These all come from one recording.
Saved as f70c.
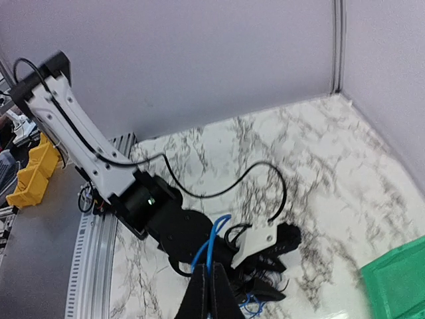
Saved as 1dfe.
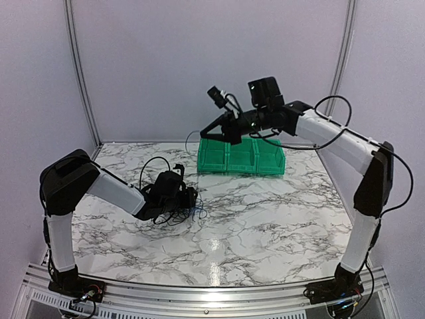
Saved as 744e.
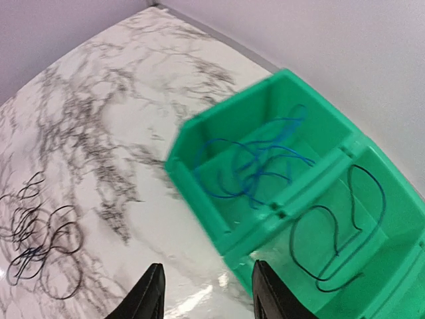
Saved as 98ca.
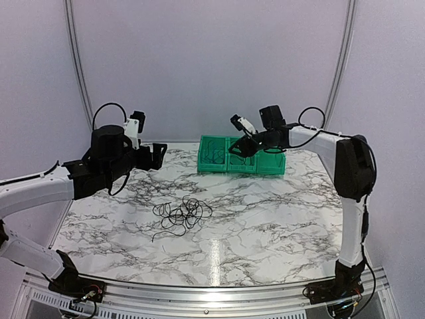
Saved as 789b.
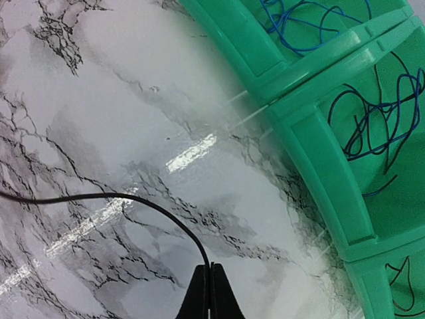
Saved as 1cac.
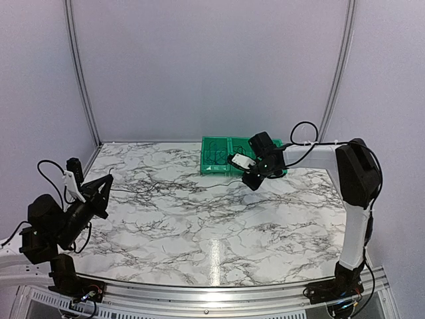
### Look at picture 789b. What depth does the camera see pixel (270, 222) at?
150 mm

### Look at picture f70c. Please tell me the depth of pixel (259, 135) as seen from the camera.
601 mm

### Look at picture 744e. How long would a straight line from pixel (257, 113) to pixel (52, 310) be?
370 mm

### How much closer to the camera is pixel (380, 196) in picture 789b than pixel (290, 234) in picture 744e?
81 mm

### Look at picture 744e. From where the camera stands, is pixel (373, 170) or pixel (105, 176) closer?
pixel (373, 170)

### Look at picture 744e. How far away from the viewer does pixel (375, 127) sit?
265 mm

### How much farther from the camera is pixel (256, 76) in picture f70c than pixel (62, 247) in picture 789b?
545 mm

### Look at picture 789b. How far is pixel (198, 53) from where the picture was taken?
149 mm

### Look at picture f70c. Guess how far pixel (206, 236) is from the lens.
229 mm

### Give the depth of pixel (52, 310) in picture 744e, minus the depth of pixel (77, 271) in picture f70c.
-231 mm

